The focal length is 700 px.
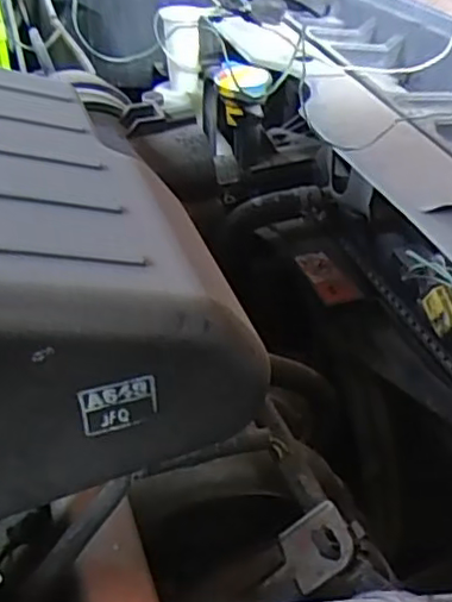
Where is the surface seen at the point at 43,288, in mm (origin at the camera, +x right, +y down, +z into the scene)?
(-47, -3, 183)

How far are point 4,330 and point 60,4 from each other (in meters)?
0.691

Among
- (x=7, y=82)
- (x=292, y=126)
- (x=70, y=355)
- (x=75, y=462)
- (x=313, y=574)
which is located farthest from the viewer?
(x=292, y=126)

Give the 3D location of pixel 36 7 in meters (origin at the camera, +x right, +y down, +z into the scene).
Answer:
(-0.150, -0.232, 0.573)

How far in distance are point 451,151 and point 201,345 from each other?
339mm

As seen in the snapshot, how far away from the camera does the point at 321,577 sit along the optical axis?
0.825ft

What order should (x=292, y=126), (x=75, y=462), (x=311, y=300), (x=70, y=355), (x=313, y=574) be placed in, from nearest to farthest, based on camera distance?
1. (x=70, y=355)
2. (x=75, y=462)
3. (x=313, y=574)
4. (x=311, y=300)
5. (x=292, y=126)

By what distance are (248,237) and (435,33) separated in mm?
264

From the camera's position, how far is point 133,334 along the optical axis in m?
0.188

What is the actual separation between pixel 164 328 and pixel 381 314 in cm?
34.2

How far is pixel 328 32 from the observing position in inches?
27.00

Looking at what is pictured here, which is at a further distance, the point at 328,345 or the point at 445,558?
the point at 328,345

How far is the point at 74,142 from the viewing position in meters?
0.259

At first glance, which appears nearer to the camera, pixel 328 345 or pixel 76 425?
pixel 76 425

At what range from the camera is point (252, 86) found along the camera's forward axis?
1.741 ft

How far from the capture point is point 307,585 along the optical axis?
9.98 inches

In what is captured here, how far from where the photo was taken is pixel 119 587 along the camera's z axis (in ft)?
0.836

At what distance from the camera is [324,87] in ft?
1.795

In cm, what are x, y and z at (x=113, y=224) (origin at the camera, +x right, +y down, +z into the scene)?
(-3.5, -2.3, 21.9)

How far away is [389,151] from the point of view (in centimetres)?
45.9

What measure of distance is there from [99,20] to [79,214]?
64.4 centimetres

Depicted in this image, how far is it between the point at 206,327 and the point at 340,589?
0.121 meters

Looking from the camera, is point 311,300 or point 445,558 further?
point 311,300
